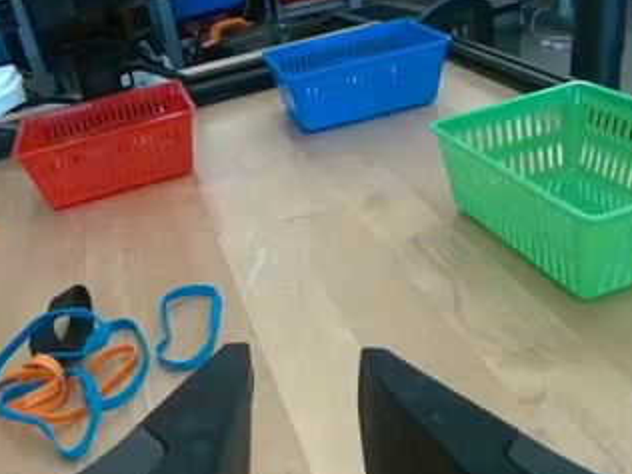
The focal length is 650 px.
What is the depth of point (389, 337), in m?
0.330
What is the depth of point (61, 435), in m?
0.314
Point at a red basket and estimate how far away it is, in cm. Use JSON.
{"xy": [107, 147], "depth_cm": 52.7}
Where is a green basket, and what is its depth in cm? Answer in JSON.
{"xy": [613, 185], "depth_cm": 40.3}
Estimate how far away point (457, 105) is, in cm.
57.8
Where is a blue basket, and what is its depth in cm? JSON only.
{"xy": [359, 75], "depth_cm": 56.5}
